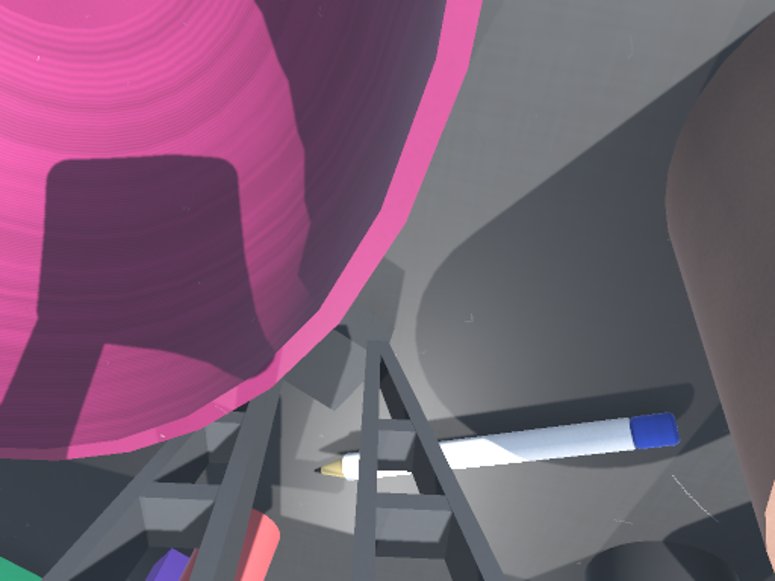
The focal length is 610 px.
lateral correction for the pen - right
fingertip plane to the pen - 2.6 cm
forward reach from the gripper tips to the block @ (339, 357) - 2.7 cm
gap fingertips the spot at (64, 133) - 8.2 cm
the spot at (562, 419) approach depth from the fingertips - 3.1 cm
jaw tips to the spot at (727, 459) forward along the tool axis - 2.2 cm
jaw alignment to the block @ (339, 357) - right by 0.0 cm, down by 2.0 cm
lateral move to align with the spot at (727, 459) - right by 11.4 cm
